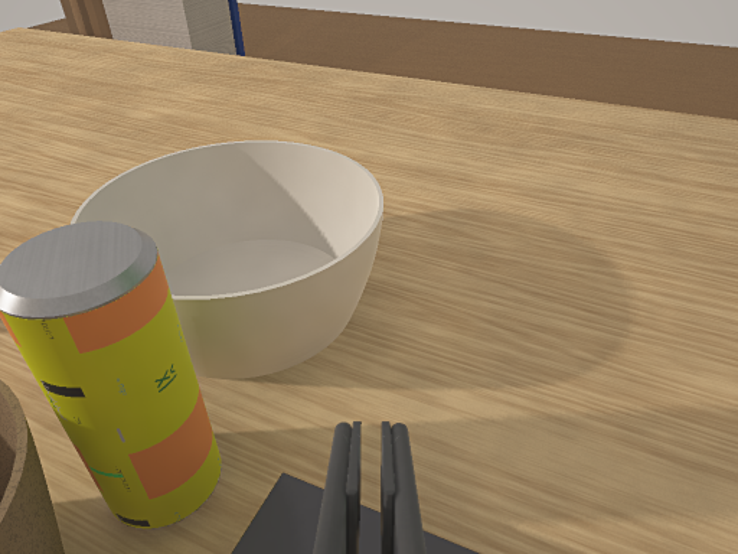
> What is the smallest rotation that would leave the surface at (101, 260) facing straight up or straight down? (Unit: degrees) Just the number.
0
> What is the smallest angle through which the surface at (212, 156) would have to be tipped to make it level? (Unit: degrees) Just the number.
85
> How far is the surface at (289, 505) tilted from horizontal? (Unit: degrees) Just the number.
0
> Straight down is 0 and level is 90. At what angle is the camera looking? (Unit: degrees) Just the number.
53
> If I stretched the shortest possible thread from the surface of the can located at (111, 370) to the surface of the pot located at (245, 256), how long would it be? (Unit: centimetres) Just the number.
2.0
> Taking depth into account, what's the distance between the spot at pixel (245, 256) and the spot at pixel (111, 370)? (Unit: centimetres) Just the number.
23.1
